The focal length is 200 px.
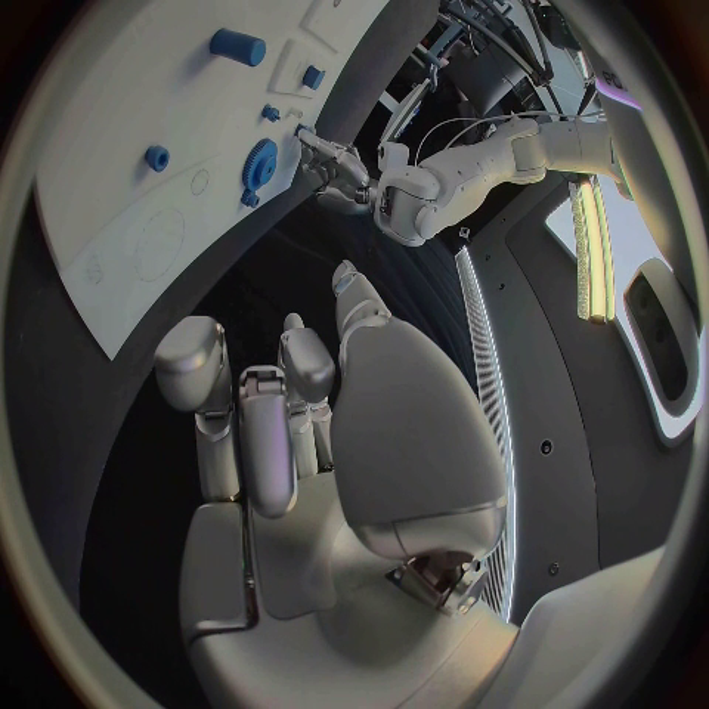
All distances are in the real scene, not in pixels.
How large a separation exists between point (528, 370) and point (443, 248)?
2005 millimetres

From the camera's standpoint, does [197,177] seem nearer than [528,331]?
Yes

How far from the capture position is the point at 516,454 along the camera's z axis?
101.9 cm

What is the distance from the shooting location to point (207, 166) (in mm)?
132

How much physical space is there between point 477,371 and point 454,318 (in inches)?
17.73

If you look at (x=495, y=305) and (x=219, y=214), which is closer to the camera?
(x=219, y=214)

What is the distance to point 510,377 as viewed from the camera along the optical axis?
51.77 inches

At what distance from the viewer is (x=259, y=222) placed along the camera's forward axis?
0.342m

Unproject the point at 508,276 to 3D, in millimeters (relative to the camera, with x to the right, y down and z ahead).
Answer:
(1732, -670, 1698)

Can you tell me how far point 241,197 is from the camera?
22.1cm

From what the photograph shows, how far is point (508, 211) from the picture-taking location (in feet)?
6.506

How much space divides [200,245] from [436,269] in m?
2.088

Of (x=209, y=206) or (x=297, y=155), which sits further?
(x=297, y=155)

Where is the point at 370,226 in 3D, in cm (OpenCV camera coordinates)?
(14.3, -69.6, 125.6)

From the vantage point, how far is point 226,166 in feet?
0.515

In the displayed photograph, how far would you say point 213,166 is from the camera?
5.47 inches

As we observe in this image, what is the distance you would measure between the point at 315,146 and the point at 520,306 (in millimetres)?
2057

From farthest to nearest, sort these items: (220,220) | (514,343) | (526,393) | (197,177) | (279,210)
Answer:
1. (514,343)
2. (526,393)
3. (279,210)
4. (220,220)
5. (197,177)

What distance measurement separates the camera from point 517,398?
1.187 meters

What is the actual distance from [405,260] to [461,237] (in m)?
2.070

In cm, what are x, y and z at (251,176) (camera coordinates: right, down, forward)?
(-12.2, -17.9, 19.7)

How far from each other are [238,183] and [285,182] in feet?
0.516

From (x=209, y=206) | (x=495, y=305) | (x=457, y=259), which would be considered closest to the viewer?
(x=209, y=206)
